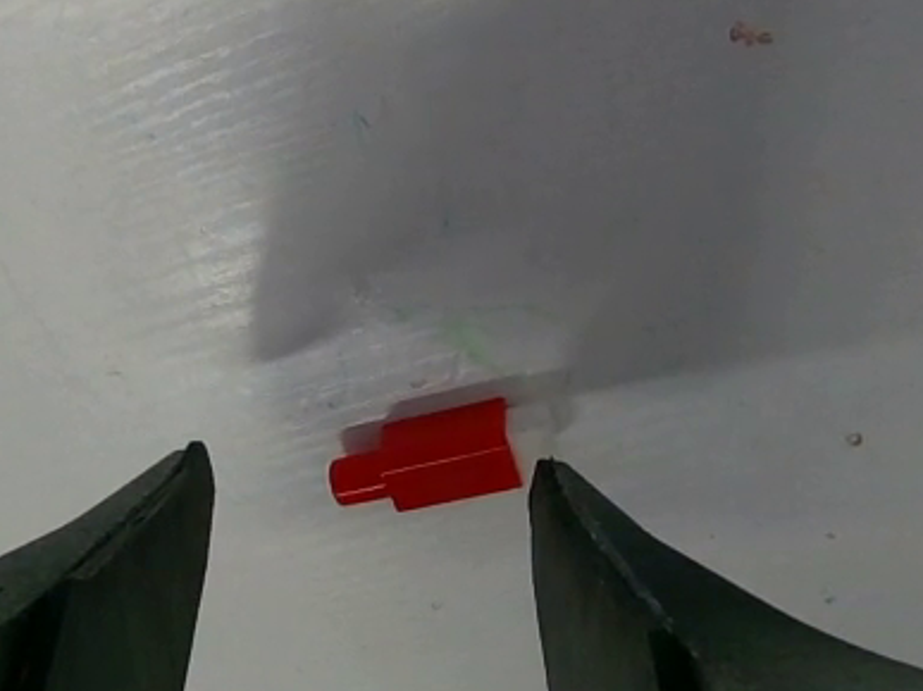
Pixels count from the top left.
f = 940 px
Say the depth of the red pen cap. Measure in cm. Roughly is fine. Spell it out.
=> Sixteen centimetres.
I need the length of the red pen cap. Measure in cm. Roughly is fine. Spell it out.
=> Three centimetres.
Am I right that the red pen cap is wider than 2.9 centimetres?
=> Nope.
